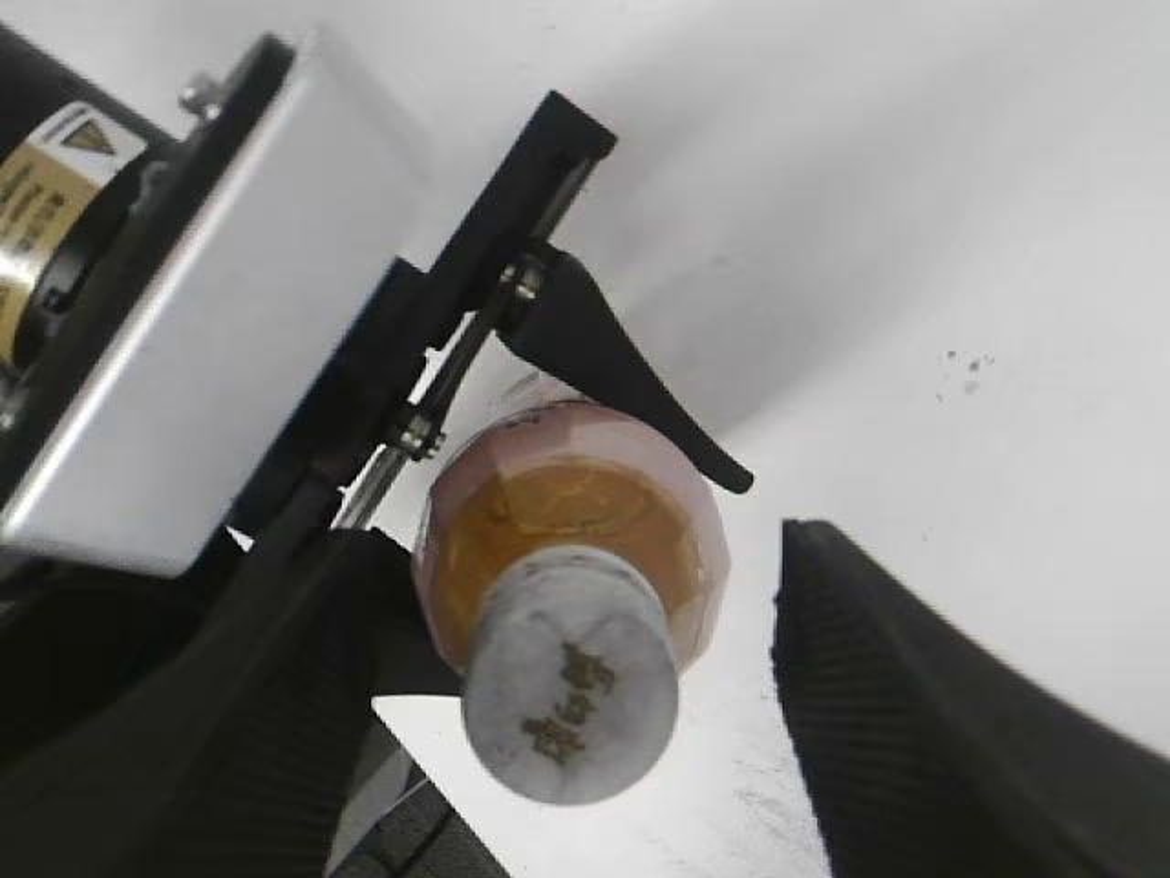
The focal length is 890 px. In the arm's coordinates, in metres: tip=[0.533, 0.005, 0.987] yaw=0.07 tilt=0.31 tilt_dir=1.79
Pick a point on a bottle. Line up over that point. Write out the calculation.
Bottle: at (571, 556)
Spot straight below the gripper: (581, 593)
Offset right in the image ≈ -0.002 m
Offset up in the image ≈ 0.003 m
Image right, in the arm's axes = (cos(yaw), sin(yaw)) = (cos(0.07), sin(0.07)) = (0.998, 0.070)
Image up, in the arm's axes = (-sin(yaw), cos(yaw)) = (-0.070, 0.998)
Move = offset right × image right + offset up × image up = -0.002 × (0.998, 0.070) + 0.003 × (-0.070, 0.998) = (-0.002, 0.003) m
Goal = tip + move = (0.533, 0.005) + (-0.002, 0.003) = (0.531, 0.008) m
Distance to move = √((-0.002)² + 0.003²) = 0.004 m
Already lined up (within 0.02 m)? 0.004 < 0.02, so yes
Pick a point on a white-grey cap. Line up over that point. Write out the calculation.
White-grey cap: at (571, 690)
Spot straight below the gripper: (581, 593)
Offset right in the image ≈ -0.001 m
Offset up in the image ≈ -0.011 m
Image right, in the arm's axes = (cos(yaw), sin(yaw)) = (cos(0.07), sin(0.07)) = (0.998, 0.070)
Image up, in the arm's axes = (-sin(yaw), cos(yaw)) = (-0.070, 0.998)
Move = offset right × image right + offset up × image up = -0.001 × (0.998, 0.070) + (-0.011) × (-0.070, 0.998) = (0.000, -0.011) m
Goal = tip + move = (0.533, 0.005) + (0.000, -0.011) = (0.533, -0.006) m
Distance to move = √(0.000² + (-0.011)²) = 0.011 m
Already lined up (within 0.02 m)? 0.011 < 0.02, so yes
